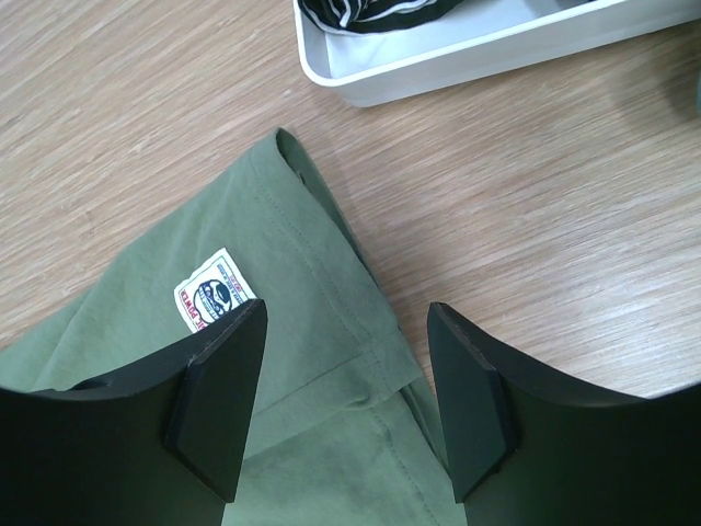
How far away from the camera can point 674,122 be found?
17.4cm

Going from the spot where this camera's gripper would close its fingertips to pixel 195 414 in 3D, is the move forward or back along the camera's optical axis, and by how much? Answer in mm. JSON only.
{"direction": "back", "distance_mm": 64}

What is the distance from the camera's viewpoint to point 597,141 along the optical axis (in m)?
0.18

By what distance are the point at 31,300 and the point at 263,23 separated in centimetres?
23.3

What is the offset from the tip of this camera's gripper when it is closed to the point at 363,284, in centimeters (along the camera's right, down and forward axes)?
(0.8, -0.8, 4.8)

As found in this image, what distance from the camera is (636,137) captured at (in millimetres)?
178

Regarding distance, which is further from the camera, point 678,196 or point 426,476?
point 426,476

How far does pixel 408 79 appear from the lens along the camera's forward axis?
0.565 feet

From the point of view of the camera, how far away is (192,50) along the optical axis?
9.85 inches

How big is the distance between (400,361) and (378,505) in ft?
0.25

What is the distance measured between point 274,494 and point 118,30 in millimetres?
292

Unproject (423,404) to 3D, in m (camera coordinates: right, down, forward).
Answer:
(0.033, 0.066, 0.199)

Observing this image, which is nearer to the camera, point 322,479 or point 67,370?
point 322,479

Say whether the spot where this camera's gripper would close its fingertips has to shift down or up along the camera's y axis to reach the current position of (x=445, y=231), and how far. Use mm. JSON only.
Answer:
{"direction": "up", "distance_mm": 32}

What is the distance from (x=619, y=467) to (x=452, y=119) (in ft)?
0.59

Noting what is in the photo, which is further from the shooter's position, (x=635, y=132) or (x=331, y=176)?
(x=331, y=176)

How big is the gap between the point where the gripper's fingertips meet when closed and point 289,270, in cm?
6.6

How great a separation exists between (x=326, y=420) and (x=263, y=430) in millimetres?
31

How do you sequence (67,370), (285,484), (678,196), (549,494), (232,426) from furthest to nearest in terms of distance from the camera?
(67,370), (285,484), (678,196), (232,426), (549,494)

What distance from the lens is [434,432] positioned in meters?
0.20

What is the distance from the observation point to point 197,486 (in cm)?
8.8

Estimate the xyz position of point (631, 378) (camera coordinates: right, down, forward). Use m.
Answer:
(0.116, 0.048, 0.176)

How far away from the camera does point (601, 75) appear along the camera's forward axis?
0.18 metres

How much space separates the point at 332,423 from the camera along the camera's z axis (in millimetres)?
214

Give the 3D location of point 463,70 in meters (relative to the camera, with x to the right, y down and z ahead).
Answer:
(0.045, -0.077, 0.172)

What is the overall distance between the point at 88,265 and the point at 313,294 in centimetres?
16.2

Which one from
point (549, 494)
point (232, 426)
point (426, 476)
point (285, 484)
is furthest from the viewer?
point (285, 484)
